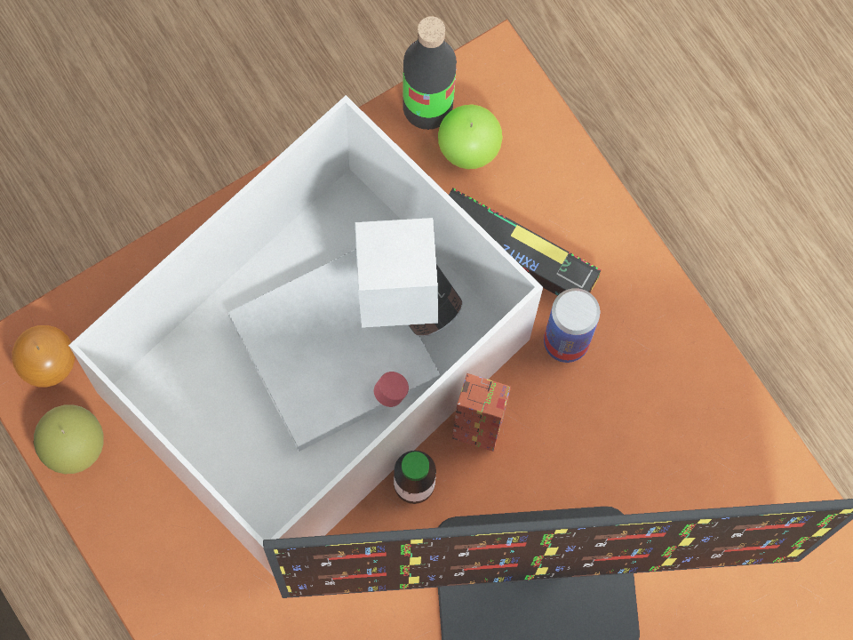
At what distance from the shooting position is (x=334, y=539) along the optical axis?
6.259 ft

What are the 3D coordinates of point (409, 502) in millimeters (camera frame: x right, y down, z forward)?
(-20, 206, 2355)

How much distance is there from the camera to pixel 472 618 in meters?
2.32

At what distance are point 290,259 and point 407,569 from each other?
1.584 ft

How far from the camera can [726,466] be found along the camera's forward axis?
237.6cm

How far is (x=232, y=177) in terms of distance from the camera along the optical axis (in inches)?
123.09

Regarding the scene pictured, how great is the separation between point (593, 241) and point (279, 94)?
0.87 m

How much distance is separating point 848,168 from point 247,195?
1.24m

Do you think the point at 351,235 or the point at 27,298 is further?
the point at 27,298

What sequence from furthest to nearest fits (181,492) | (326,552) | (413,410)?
(181,492) → (413,410) → (326,552)

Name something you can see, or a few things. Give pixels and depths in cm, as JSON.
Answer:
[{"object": "cylinder", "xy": [391, 388], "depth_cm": 233.4}]

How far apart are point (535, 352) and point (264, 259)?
33.3 cm

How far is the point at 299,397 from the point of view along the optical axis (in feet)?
7.74

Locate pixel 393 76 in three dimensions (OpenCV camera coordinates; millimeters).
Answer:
(-51, -370, 3173)

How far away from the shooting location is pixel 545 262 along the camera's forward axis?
239.5 cm

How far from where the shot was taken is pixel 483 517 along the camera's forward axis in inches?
92.34

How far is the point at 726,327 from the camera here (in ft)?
10.10

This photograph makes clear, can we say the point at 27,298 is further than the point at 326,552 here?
Yes
